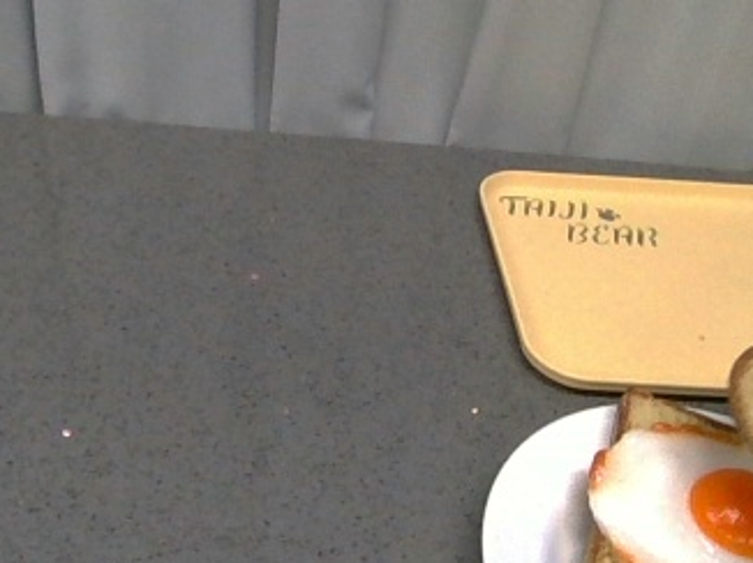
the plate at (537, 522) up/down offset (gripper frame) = down 9.4 in
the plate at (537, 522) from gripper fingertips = 13.0 in
